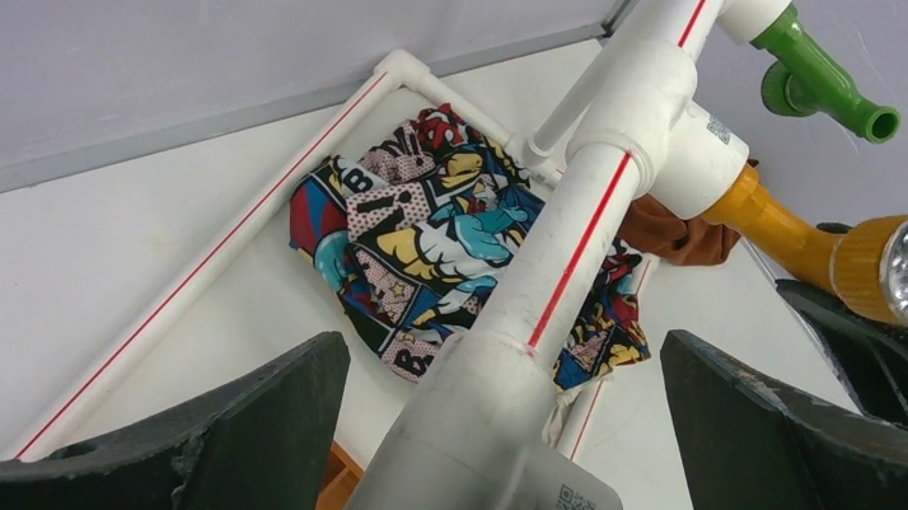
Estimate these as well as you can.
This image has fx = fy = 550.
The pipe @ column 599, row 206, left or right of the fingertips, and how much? Something like 3.1 centimetres to the right.
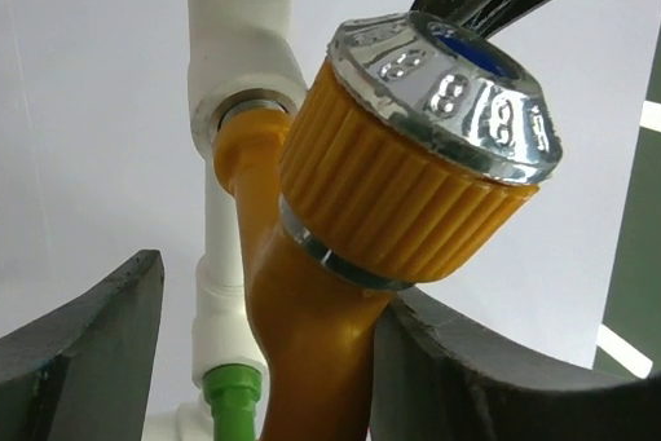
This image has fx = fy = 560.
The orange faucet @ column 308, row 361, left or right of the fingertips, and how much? Something like 1.1 centimetres to the right.
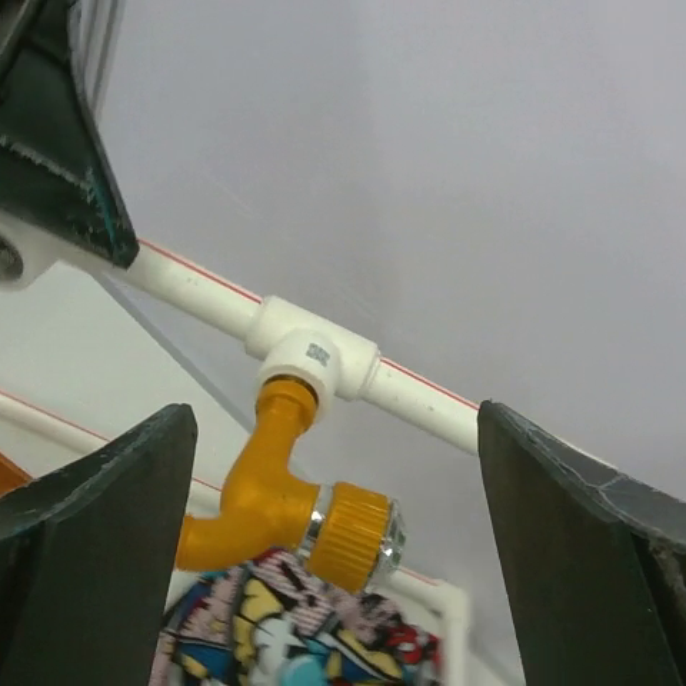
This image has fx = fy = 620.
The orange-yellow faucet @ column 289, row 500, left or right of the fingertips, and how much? Something like 1.8 centimetres to the left.
